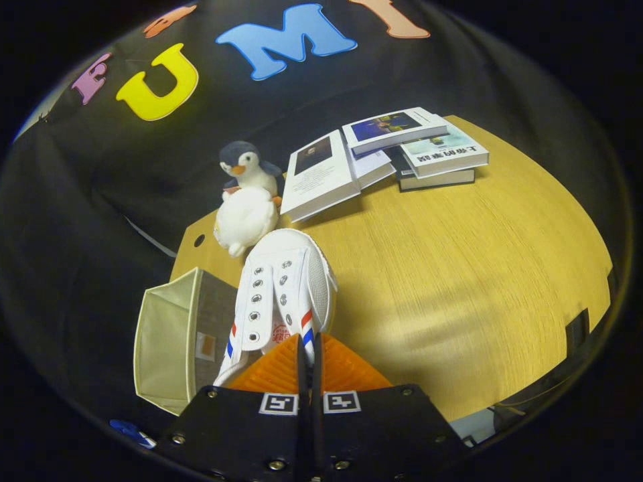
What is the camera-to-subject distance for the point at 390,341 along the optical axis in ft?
0.911

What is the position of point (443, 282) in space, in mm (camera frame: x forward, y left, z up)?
(295, -189, -71)

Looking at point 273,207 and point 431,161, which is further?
point 273,207

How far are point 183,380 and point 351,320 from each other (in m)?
0.366

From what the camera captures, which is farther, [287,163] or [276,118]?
[287,163]

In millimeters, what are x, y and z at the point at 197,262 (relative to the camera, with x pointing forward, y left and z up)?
(609, 389, -73)

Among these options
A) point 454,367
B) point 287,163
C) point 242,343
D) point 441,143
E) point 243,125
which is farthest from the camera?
point 287,163

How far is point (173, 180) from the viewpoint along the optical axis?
68.5 cm

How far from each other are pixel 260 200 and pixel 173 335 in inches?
15.31

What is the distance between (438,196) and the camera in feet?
1.259

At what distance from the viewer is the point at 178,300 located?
1.199 ft

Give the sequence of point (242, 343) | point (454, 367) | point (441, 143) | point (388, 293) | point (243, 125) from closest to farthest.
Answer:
point (242, 343), point (454, 367), point (388, 293), point (441, 143), point (243, 125)

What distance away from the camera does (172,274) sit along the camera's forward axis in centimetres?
64.6

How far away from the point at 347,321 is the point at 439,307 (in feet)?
0.482

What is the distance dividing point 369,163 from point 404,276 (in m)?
0.274

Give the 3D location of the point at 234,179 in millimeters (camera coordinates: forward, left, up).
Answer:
(538, 230, 191)

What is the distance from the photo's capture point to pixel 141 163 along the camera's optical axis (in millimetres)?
577

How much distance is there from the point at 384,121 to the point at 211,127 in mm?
536

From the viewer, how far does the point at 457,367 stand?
209 mm

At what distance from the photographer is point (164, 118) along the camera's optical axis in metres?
0.478

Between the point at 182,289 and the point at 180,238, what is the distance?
0.752 meters

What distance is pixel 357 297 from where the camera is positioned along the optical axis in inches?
13.56

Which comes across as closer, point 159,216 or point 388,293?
point 388,293
